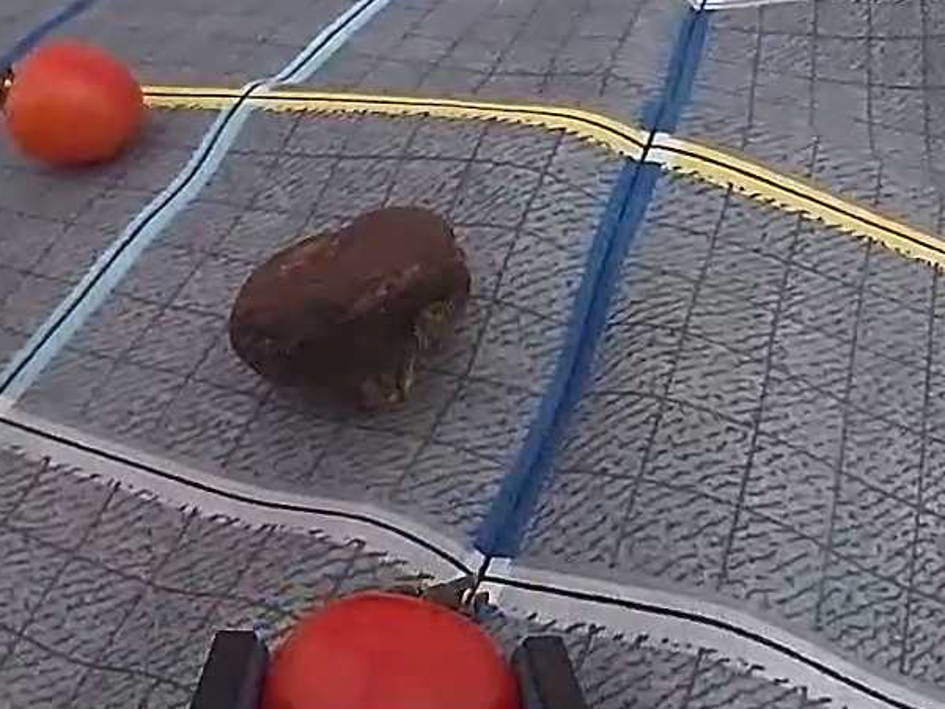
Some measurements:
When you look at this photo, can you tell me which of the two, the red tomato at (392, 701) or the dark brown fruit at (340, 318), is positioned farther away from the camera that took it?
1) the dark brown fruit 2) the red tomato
1
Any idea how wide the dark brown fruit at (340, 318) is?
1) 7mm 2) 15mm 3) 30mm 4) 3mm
3
